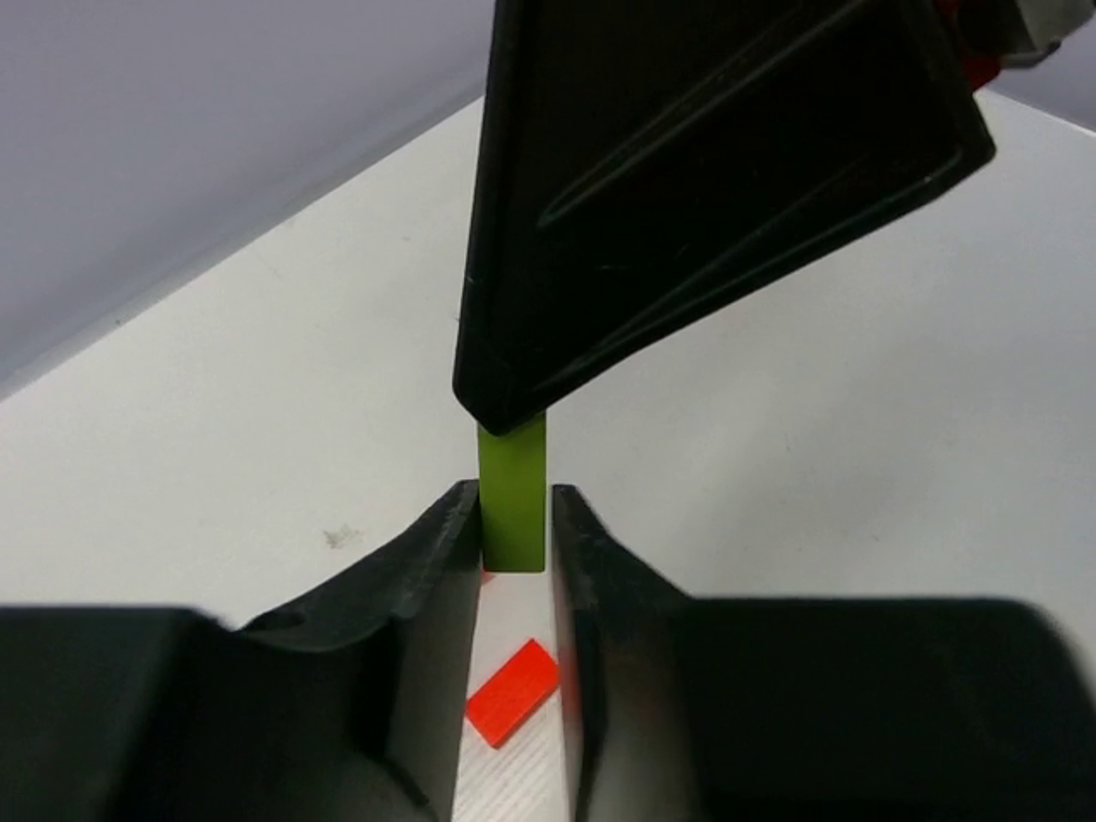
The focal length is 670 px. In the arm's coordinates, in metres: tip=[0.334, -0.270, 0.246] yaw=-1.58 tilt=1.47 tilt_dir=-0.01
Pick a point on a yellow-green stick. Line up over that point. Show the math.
Yellow-green stick: at (511, 480)
Spot straight below the gripper: (516, 497)
Gap right in the image ~ 0.001 m
Gap up in the image ~ -0.006 m (measured parallel to the ground, though from here the point appears above the landing spot)
Image right, in the arm's axes = (cos(yaw), sin(yaw)) = (cos(-1.58), sin(-1.58)) = (-0.009, -1.000)
Image up, in the arm's axes = (-sin(yaw), cos(yaw)) = (1.000, -0.009)
Move = gap right * image right + gap up * image up = 0.001 * (-0.009, -1.000) + (-0.006) * (1.000, -0.009) = (-0.006, -0.001) m
Goal = tip + move = (0.334, -0.270) + (-0.006, -0.001) = (0.328, -0.271) m
Distance to move = sqrt((-0.006)**2 + (-0.001)**2) = 0.006 m
Lined up before moving (within 0.02 m)? 0.006 < 0.02, so yes
